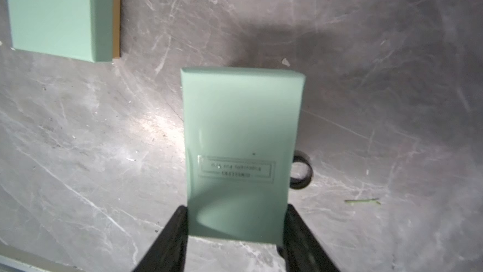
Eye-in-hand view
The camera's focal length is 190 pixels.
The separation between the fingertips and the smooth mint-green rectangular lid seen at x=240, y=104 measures fifty-seven millimetres.
